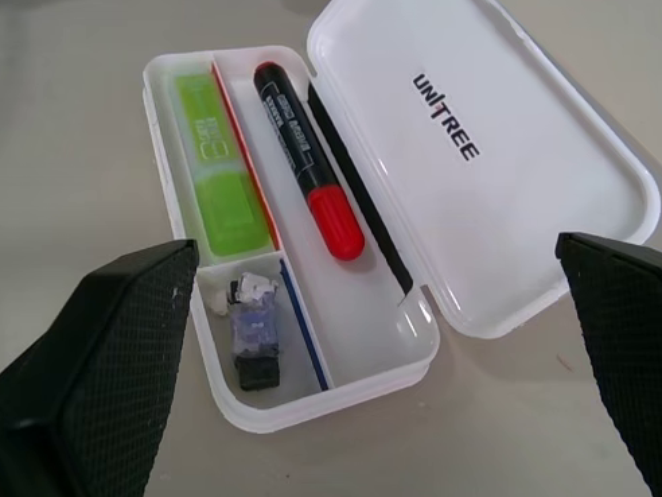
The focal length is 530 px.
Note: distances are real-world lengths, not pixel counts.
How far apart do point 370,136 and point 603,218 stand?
12.6 centimetres

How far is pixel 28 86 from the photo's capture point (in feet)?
0.933

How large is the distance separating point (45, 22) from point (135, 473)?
332 mm

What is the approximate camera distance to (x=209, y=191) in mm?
244

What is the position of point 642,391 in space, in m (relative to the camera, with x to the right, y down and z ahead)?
(0.045, 0.020, 0.076)

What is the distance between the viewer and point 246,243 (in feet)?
0.764

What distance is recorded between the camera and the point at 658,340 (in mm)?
72

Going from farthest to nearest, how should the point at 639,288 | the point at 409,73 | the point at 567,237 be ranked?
the point at 409,73
the point at 567,237
the point at 639,288

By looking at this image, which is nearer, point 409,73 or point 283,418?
point 283,418

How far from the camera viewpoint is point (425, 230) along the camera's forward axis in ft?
0.781

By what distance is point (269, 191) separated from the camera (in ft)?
0.887

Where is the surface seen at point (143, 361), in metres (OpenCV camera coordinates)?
(-0.026, 0.016, 0.076)

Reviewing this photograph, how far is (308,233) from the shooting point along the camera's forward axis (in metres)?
0.256

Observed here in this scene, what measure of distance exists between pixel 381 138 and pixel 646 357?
20.4 cm

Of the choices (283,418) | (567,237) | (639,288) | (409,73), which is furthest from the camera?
(409,73)

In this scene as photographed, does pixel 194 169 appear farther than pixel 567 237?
Yes

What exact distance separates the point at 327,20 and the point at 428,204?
0.432 feet

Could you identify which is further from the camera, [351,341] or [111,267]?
[351,341]

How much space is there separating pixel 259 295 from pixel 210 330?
0.080 feet

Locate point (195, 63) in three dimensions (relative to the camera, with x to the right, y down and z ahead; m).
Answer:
(-0.076, -0.104, 0.295)

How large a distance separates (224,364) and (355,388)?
53mm

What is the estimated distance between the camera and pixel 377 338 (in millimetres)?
223

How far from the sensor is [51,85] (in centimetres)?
28.7
